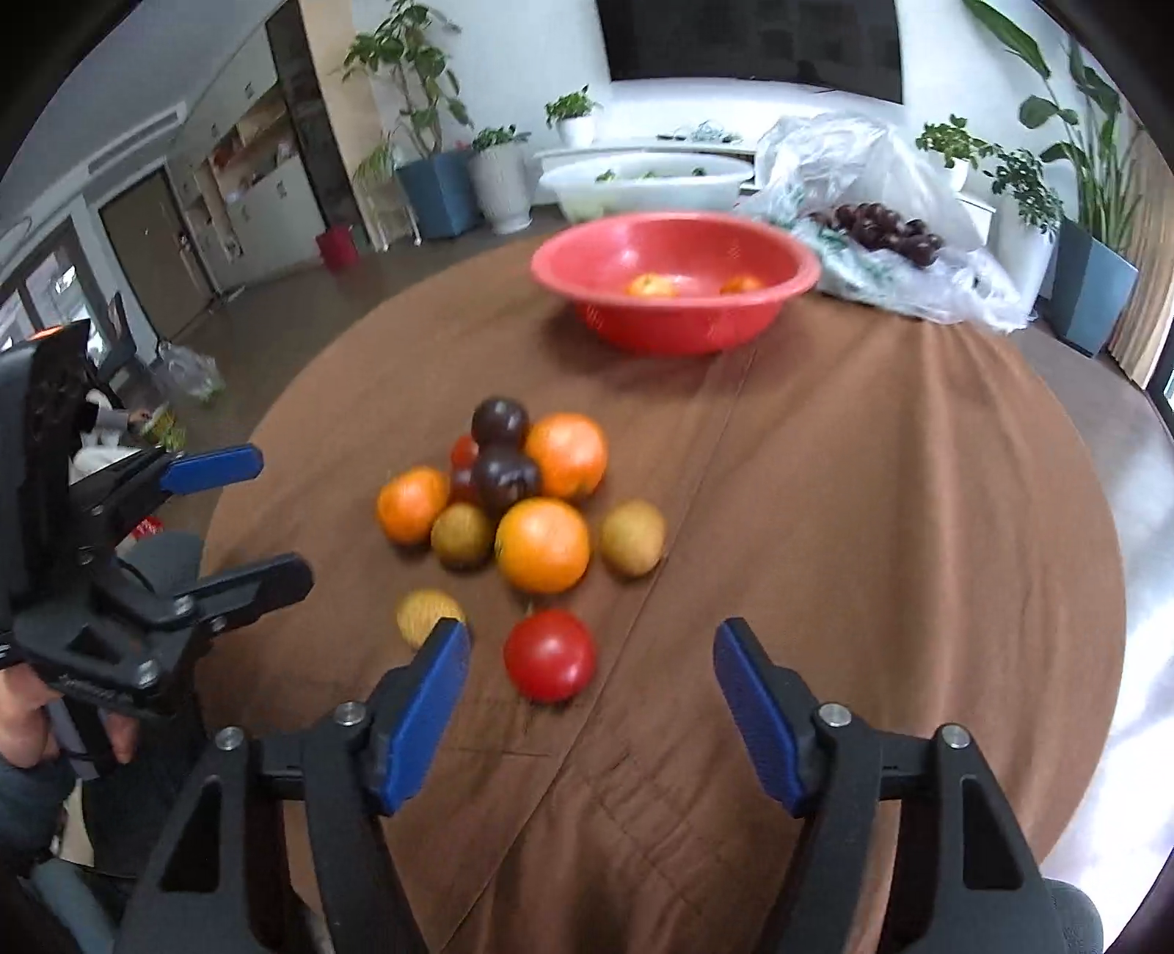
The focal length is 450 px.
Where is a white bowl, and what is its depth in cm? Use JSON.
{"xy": [585, 200], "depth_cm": 35.4}
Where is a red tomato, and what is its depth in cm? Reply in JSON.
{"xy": [548, 650], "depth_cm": 14.0}
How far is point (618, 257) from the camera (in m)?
0.33
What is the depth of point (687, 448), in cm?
21.8
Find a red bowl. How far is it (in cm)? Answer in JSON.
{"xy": [588, 263], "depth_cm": 31.4}
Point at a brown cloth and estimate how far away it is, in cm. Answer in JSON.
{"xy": [870, 485], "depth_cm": 18.7}
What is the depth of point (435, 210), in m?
2.00
